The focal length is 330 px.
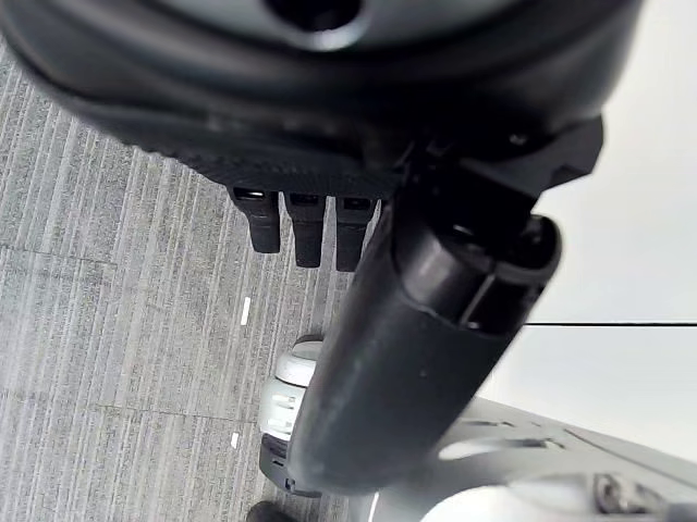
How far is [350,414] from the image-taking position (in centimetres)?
6.7

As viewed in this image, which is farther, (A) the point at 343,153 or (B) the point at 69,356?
(B) the point at 69,356

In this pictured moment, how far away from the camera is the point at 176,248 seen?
594 mm

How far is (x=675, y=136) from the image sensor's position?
0.28 metres

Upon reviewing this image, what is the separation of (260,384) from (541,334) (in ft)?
1.53

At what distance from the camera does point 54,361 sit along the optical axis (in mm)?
551

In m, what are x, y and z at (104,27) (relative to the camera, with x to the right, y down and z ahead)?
(-0.032, -0.030, 0.040)

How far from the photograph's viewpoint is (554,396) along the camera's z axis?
0.40 metres

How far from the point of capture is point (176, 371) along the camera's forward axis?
581mm

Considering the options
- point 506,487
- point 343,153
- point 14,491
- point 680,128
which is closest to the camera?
point 343,153

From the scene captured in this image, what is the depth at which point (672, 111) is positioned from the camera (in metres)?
0.29

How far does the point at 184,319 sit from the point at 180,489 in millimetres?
288

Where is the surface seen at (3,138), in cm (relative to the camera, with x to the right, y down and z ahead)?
(-61.7, -23.3, 55.5)

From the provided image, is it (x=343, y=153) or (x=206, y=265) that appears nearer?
(x=343, y=153)

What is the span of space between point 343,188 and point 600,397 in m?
0.38

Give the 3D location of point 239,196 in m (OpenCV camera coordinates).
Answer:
(-0.043, -0.027, 0.113)

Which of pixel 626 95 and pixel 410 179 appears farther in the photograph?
pixel 626 95

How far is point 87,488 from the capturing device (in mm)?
535

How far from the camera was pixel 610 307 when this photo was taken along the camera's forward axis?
0.33m

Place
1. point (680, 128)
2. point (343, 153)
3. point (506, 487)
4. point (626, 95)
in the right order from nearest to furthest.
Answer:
point (343, 153), point (506, 487), point (680, 128), point (626, 95)

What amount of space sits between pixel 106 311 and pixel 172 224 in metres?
0.18

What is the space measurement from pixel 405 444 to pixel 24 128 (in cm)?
82.3

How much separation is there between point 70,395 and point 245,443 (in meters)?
0.30
